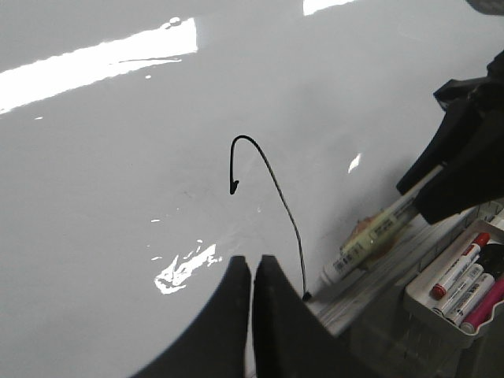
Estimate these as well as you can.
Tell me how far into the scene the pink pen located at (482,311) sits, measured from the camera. 0.446 m
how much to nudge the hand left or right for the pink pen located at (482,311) 0.266 m right
